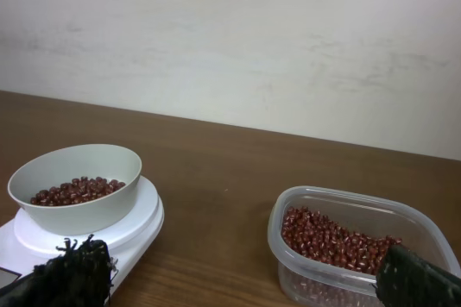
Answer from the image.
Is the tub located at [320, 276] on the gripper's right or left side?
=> right
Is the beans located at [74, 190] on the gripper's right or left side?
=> left
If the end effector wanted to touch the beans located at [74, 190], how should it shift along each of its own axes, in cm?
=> 19.7 to the left / 9.5 down / 19.5 forward
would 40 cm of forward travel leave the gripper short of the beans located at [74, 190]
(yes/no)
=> No
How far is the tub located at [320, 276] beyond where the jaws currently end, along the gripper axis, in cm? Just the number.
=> 8.9
